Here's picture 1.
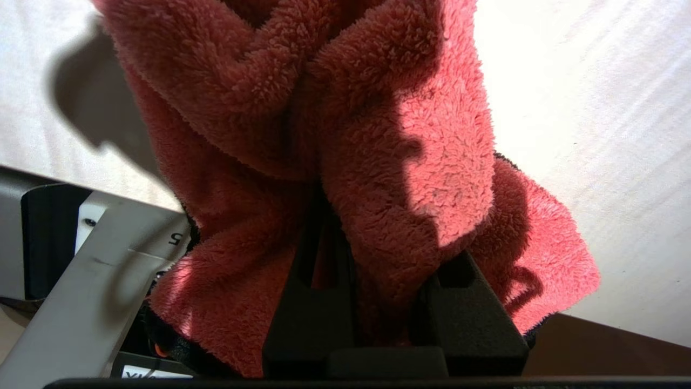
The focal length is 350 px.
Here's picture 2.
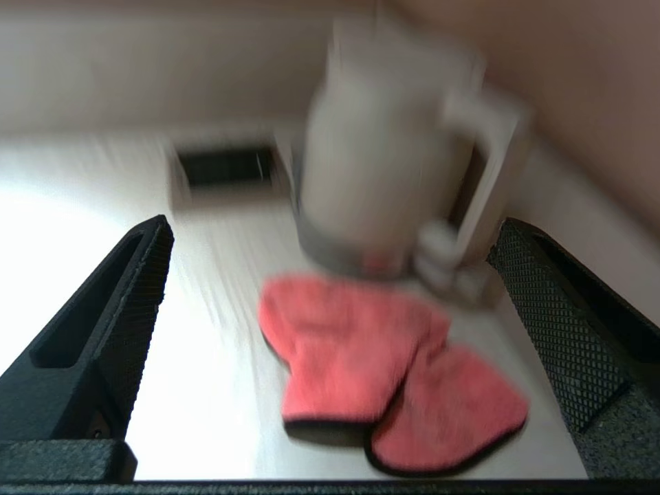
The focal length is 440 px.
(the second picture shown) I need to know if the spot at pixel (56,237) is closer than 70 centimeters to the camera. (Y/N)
Y
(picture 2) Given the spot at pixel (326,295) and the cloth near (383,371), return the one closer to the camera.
The cloth near (383,371), I think.
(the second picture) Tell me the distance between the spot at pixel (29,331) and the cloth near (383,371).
roughly 28.6 centimeters
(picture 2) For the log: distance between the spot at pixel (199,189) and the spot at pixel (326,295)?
Just about 22.8 centimeters.
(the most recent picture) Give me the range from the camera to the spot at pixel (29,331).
Maybe 34.5 centimeters.
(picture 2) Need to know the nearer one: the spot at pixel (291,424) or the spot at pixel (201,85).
That's the spot at pixel (291,424).
